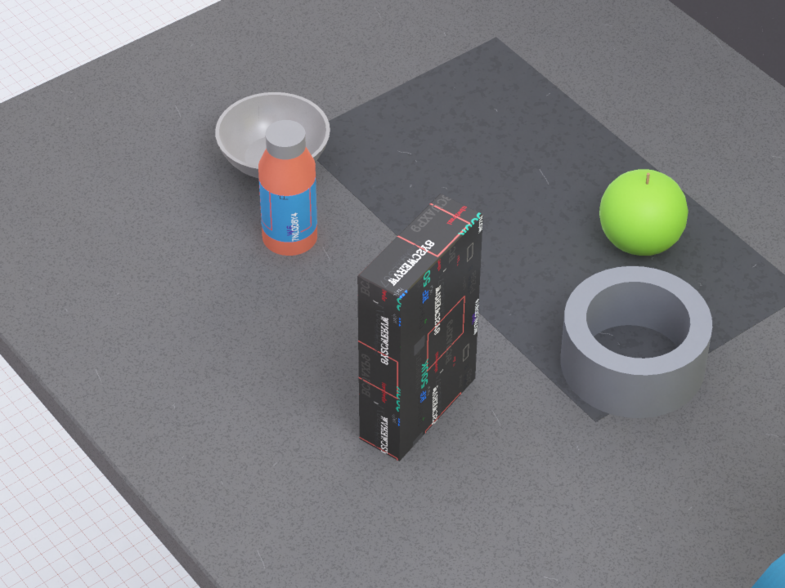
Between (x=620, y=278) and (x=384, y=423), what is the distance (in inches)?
8.55

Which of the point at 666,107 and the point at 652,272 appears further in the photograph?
the point at 666,107

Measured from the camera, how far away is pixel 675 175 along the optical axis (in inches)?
69.45

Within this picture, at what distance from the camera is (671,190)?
166.8 cm

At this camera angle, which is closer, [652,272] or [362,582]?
[362,582]

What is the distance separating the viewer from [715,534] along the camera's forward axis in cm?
151.8

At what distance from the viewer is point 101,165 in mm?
1770

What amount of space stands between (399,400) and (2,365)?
3.353 feet

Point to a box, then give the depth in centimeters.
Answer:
[419, 326], 148.1 centimeters

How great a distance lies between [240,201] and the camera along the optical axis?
174.2 cm

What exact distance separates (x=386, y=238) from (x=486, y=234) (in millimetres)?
79

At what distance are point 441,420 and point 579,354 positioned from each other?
112 millimetres

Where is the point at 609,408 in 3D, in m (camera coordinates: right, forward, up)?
(0.158, 1.588, -0.084)

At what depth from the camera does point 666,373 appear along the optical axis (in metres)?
1.557

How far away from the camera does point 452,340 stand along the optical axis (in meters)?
1.543

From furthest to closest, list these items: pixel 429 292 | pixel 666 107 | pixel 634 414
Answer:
pixel 666 107 > pixel 634 414 > pixel 429 292

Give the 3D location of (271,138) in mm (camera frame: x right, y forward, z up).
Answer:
(-91, 1632, 117)

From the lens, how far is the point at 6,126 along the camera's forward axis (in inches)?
70.95
